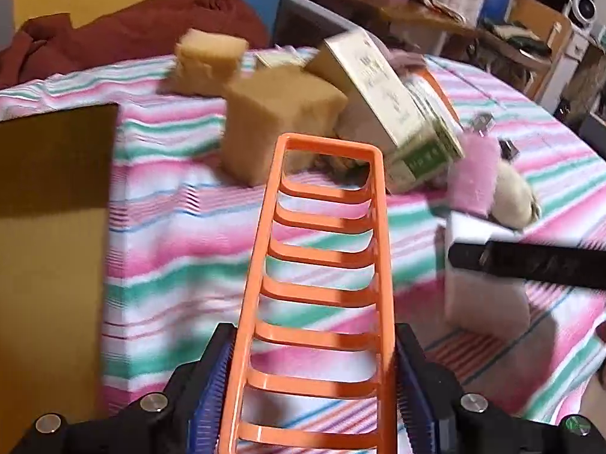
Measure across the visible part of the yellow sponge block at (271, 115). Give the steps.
True size: about 9.3 cm
Opposite edges: (221, 151), (322, 79)
Size in the image = sqrt((322 - 221)^2 + (151 - 79)^2) = 124 px
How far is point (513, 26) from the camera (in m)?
1.504
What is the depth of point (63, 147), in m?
0.233
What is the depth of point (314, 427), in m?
0.159
